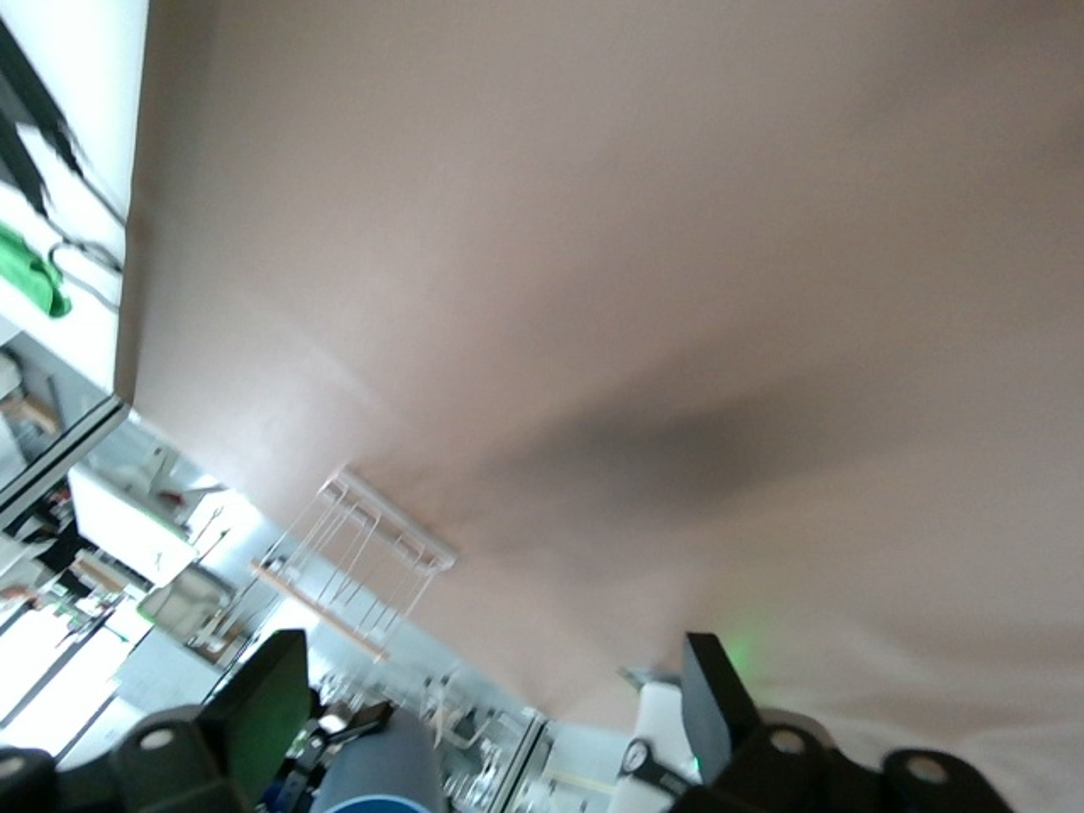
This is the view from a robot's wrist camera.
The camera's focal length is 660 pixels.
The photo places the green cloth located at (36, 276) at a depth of 896 millimeters.
